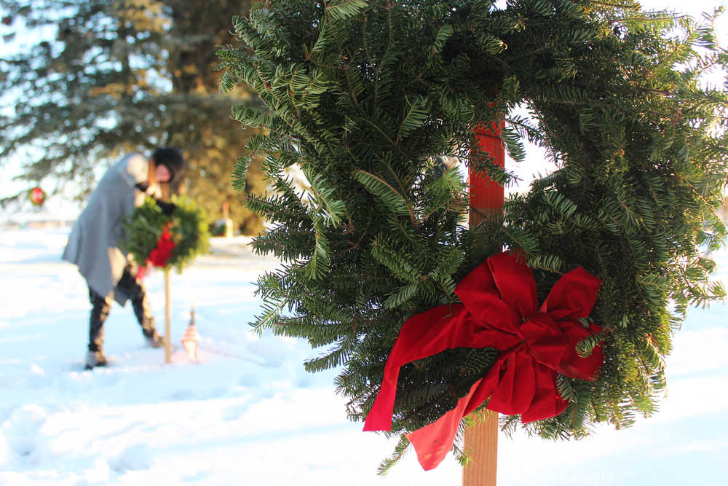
> Find the depth of the person bending over. [metres]
roughly 4.43 m
> Please identify which of pixel (x=389, y=221) and the wooden stake at (x=167, y=318) is nearest the camera.
pixel (x=389, y=221)
> depth of the large green wreath at (x=176, y=227)
[metres]
roughly 4.34 m
> how far away is the gray coat from the camera in this shot
[metres]
roughly 4.45 m
> Depth reading at pixel (x=690, y=95), in metres?
roughly 1.98 m
> what is distance of pixel (x=400, y=21) to the camera
[metres]
roughly 1.97 m
